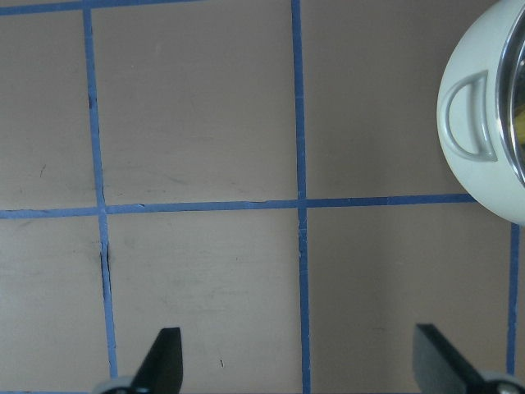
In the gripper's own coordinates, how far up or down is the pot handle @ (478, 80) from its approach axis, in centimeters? up 13.7
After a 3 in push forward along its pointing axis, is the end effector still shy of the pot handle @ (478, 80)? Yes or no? Yes
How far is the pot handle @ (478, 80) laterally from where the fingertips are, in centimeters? right 16.0
